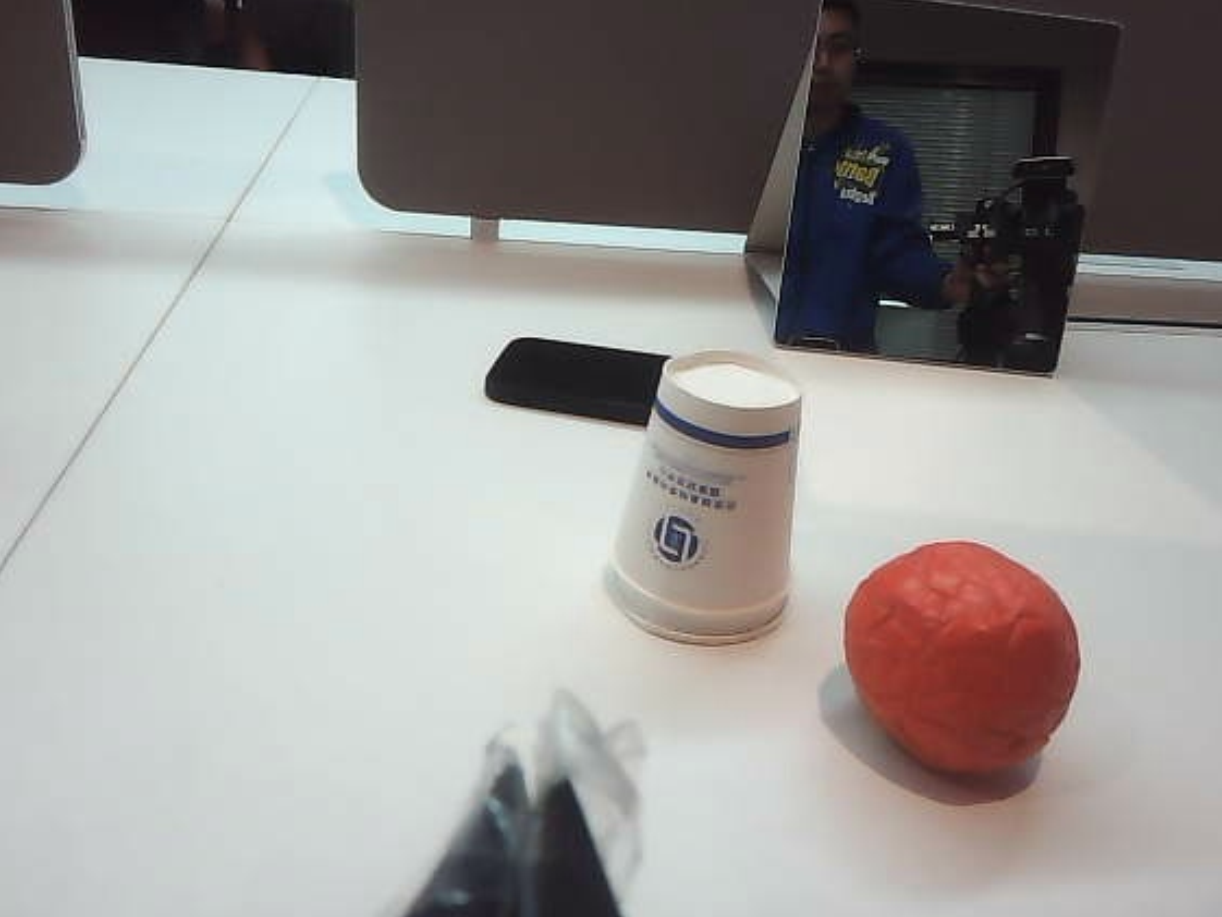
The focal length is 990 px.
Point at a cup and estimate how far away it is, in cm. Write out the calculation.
Location: (709, 502)
Opposite edges: (682, 641), (757, 357)
Span in the image = sqrt((757 - 682)^2 + (641 - 357)^2) = 294 px
Actual span ≈ 11.4 cm
Distance = focal length * actual span / span in the image = 990 * 11.4 / 294 = 38.4 cm
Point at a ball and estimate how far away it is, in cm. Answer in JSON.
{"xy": [963, 652], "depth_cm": 30.5}
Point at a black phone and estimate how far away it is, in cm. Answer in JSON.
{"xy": [573, 380], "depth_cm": 56.5}
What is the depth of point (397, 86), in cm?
75.0
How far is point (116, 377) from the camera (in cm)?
52.6
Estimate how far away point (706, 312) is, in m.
0.722
